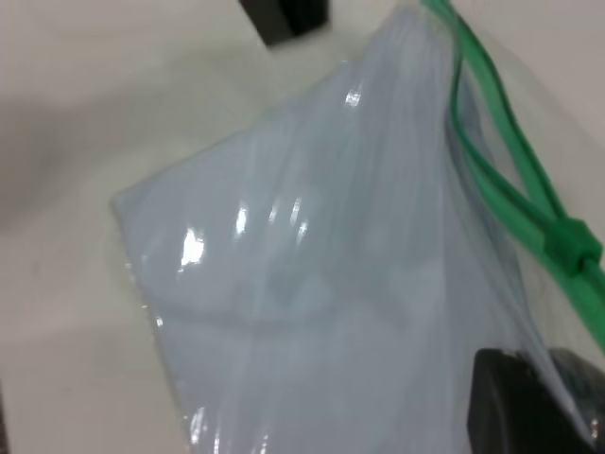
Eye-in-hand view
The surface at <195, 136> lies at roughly 370mm from the camera.
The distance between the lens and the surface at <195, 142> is 368mm.
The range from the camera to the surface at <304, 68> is 375mm.
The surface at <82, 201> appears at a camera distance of 373mm.
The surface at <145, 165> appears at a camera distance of 370mm.
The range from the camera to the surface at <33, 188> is 389mm.
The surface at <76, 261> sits 353mm from the camera.
